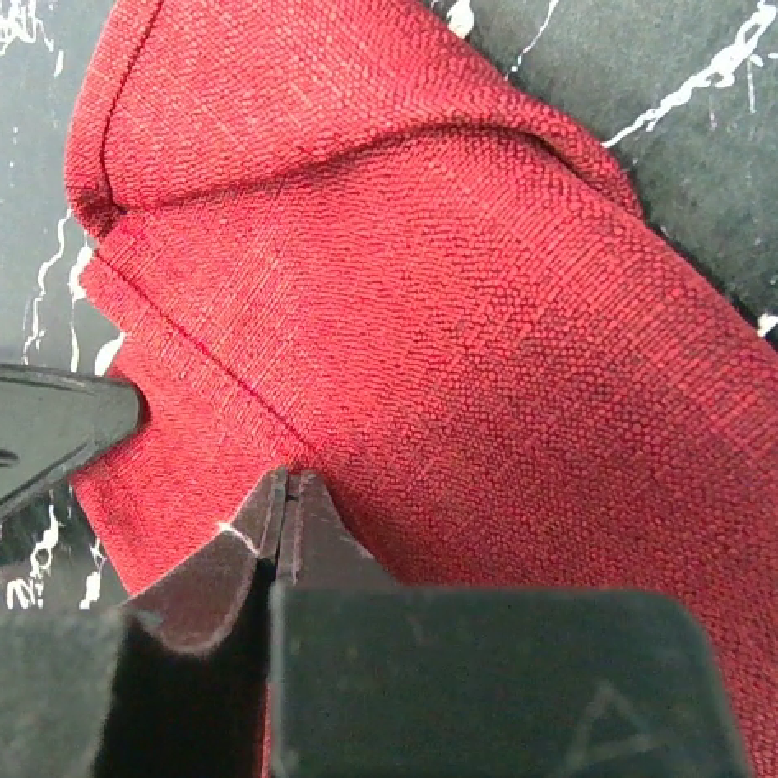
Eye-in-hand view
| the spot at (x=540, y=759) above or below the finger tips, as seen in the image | below |
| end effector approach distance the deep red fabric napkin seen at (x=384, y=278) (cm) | 1.6 |
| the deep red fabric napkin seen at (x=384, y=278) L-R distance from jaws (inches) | right by 0.7 |
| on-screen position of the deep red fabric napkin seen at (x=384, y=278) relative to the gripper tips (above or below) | above |
